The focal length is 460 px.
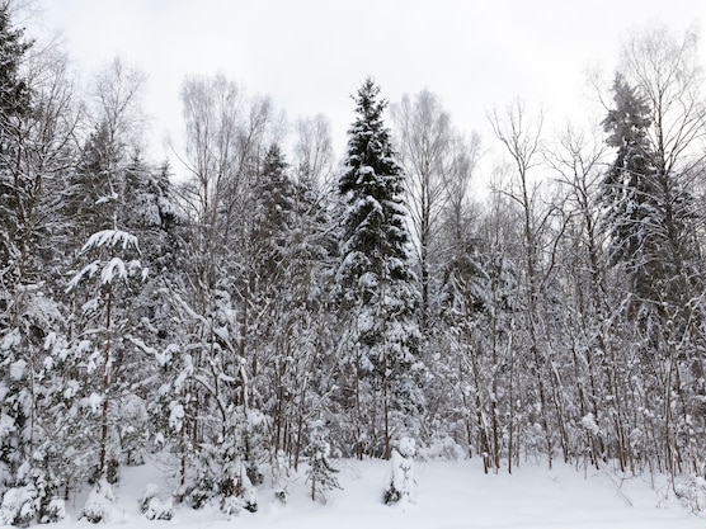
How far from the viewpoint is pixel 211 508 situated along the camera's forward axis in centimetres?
674

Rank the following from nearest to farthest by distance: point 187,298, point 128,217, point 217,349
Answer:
point 217,349 < point 187,298 < point 128,217

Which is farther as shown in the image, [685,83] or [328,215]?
[328,215]

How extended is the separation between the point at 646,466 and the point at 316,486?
20.7ft

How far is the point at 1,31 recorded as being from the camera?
10013 millimetres

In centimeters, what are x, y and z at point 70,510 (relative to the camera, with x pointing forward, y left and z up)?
(670, 411, -358)

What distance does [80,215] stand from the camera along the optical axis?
32.8 ft

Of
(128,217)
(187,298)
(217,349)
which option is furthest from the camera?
(128,217)

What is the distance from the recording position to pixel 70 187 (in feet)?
33.1

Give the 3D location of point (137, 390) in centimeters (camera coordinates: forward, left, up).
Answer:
(815, 382, -223)

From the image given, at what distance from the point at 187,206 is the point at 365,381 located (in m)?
5.97

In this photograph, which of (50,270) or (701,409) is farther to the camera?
(50,270)

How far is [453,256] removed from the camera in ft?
48.9

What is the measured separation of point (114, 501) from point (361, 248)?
7.21 m

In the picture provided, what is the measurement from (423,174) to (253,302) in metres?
10.8

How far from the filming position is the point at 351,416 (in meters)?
9.85

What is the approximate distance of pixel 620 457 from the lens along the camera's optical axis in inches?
323

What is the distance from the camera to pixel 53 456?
6483mm

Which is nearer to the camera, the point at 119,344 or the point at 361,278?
the point at 119,344

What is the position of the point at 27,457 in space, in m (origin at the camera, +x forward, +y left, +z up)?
(6.65, 4.69, -2.78)

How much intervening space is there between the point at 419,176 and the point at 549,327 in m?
9.27

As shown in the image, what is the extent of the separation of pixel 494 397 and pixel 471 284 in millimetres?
5048

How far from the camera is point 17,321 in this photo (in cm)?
716
